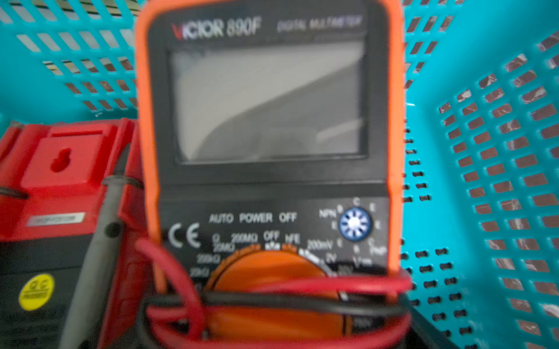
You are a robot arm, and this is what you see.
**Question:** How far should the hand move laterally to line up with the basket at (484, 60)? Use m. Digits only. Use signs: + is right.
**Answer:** 0.135

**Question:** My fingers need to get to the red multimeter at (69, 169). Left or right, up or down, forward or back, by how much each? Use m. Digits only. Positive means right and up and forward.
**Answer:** [-0.101, 0.047, 0.023]

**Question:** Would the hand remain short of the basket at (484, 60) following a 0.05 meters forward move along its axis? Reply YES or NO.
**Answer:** YES.

